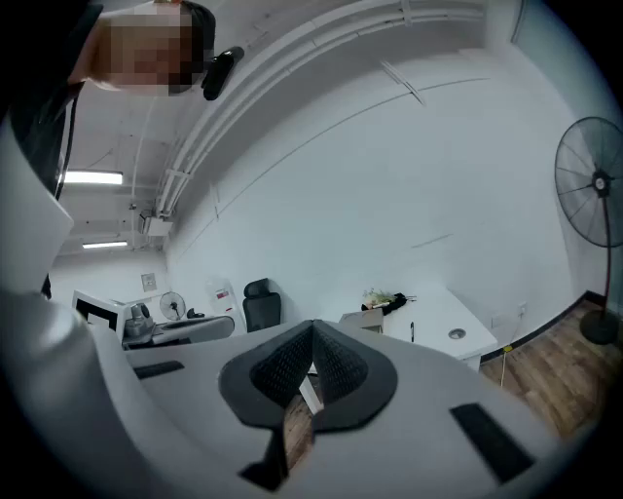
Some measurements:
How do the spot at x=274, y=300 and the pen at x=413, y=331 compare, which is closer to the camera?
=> The pen at x=413, y=331
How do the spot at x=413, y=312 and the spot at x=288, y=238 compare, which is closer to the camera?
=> The spot at x=413, y=312
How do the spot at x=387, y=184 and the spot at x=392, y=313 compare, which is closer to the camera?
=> The spot at x=392, y=313
